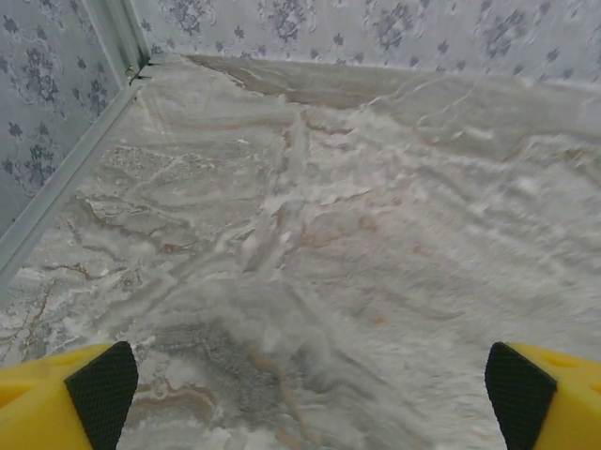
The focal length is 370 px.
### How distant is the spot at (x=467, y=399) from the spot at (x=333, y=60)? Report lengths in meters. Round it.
roughly 0.38 m

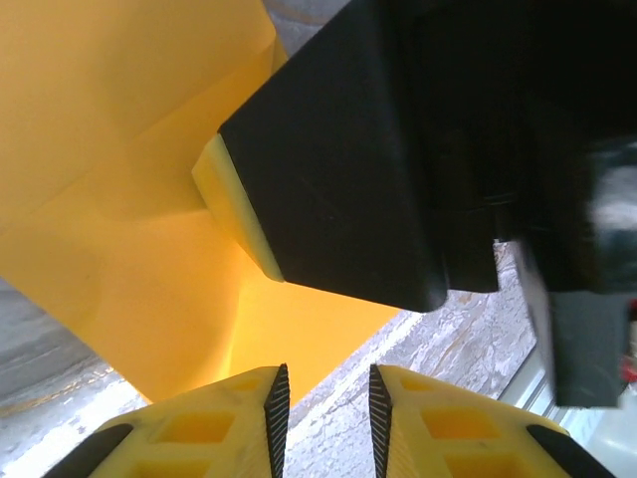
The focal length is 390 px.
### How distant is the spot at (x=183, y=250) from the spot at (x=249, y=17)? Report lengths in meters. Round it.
roughly 0.07 m

